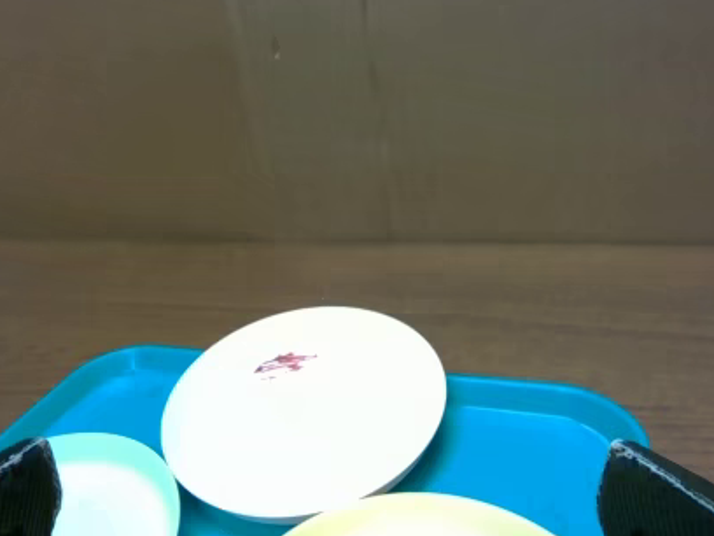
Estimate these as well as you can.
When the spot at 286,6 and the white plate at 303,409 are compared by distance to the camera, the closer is the white plate at 303,409.
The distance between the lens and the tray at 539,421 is 367 mm.
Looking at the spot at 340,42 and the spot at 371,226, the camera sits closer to the spot at 340,42.
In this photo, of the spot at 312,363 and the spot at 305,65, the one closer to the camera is the spot at 312,363.
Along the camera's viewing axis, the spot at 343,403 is 397 mm out.
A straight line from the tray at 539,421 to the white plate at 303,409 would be 156 mm long.
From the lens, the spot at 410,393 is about 380 mm away.
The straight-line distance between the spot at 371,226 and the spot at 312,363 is 265 mm.
